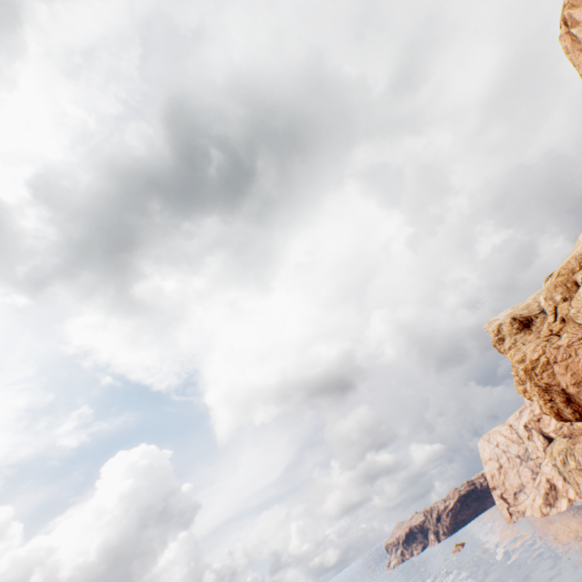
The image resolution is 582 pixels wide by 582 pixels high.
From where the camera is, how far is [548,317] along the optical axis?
5403cm

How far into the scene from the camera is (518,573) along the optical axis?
76.8m

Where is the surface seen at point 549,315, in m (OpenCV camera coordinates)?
(48.20, 4.49, 54.22)

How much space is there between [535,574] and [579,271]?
76405 mm

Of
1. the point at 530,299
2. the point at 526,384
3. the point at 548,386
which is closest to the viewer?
the point at 548,386

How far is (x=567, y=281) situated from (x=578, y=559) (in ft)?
213

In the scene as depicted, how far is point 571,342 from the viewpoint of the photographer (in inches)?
1774

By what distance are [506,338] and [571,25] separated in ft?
213

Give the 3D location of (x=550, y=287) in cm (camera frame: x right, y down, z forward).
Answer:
(4798, -59, 5378)

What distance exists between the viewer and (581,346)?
43812 mm

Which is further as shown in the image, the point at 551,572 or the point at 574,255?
the point at 551,572

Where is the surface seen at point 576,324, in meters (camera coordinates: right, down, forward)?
(46.32, 5.38, 47.12)

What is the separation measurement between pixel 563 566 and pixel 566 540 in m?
13.5

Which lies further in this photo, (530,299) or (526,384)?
(530,299)

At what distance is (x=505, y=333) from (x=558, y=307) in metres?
11.6

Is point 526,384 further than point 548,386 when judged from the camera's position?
Yes

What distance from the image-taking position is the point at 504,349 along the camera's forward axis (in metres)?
63.0

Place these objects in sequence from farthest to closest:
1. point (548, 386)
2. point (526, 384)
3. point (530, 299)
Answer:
1. point (530, 299)
2. point (526, 384)
3. point (548, 386)

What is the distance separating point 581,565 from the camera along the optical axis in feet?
205

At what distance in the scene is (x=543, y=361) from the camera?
4897cm

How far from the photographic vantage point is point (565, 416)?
4866 cm

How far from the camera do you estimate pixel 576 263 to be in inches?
1971

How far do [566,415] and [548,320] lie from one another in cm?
1616
